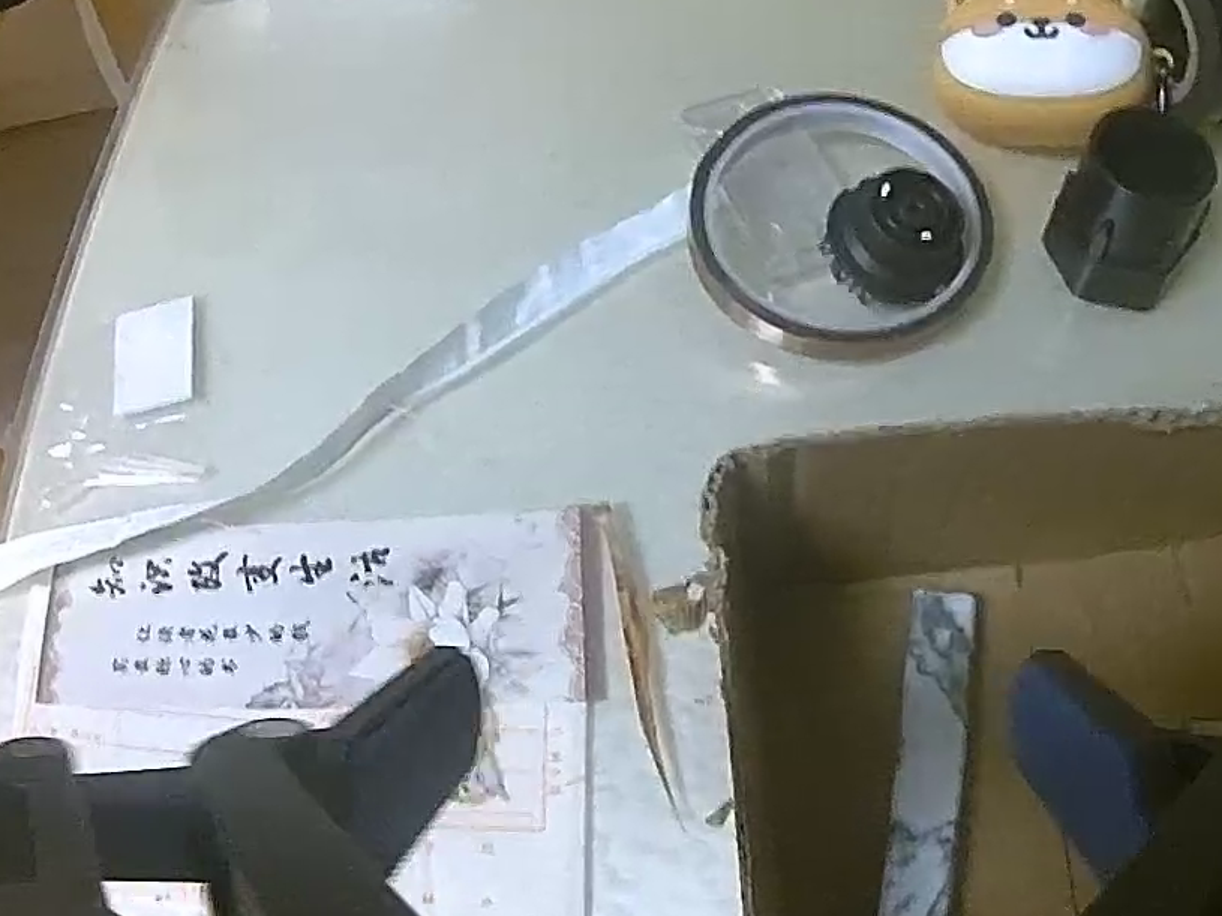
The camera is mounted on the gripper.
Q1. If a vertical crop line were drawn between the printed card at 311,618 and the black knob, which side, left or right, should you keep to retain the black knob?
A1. Right.

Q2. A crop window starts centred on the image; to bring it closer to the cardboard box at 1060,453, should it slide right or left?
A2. Right.

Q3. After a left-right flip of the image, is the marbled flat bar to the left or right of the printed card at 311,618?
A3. Left.

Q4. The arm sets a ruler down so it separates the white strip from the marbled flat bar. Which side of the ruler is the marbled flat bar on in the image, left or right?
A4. Right.

